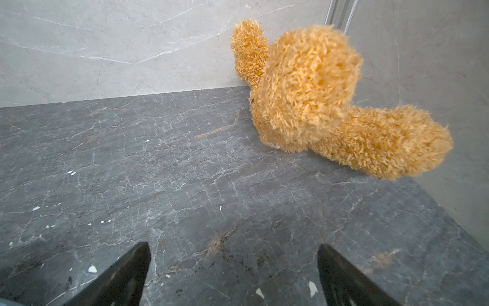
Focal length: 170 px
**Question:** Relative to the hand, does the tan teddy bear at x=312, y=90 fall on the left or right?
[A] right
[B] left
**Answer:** [A] right

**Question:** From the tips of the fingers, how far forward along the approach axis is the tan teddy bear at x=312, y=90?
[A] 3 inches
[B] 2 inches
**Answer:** [B] 2 inches

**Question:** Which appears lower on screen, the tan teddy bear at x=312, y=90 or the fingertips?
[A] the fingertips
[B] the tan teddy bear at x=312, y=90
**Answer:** [A] the fingertips

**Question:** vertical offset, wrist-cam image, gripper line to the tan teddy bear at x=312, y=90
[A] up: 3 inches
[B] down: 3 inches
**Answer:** [A] up: 3 inches

